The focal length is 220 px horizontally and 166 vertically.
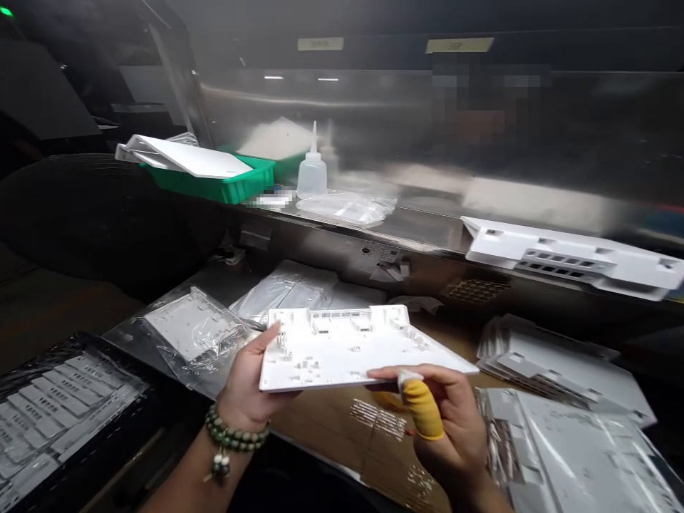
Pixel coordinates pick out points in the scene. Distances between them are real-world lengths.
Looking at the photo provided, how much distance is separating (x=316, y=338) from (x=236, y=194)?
1.304 ft

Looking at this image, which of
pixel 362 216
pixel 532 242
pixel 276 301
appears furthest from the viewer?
pixel 276 301

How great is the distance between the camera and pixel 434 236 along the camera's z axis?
0.471 m

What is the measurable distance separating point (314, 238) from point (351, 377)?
2.352ft

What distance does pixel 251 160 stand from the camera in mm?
514

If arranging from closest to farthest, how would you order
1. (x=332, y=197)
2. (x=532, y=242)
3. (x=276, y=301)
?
(x=532, y=242), (x=332, y=197), (x=276, y=301)

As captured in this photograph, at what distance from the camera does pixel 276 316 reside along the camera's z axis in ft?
1.077

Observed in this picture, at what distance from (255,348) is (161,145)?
443 mm

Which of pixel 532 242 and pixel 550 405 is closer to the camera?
pixel 532 242

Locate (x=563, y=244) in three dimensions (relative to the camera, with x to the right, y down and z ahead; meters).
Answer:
(0.294, -0.021, 0.345)

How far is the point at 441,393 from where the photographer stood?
0.213m

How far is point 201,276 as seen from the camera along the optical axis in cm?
78.3

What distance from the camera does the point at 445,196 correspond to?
46.8 centimetres

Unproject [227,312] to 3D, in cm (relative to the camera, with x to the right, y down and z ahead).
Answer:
(-31.6, 20.5, 57.0)

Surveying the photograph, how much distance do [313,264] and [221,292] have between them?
396mm

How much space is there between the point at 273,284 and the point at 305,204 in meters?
0.374

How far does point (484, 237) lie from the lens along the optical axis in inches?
13.85

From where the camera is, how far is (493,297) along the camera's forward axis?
2.120ft

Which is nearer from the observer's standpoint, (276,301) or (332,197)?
(332,197)

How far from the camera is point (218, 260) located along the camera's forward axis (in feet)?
2.585

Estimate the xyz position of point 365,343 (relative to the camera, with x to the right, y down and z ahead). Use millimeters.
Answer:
(29, 153, 301)

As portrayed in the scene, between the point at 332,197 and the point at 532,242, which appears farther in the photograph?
the point at 332,197

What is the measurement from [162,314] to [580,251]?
873 millimetres
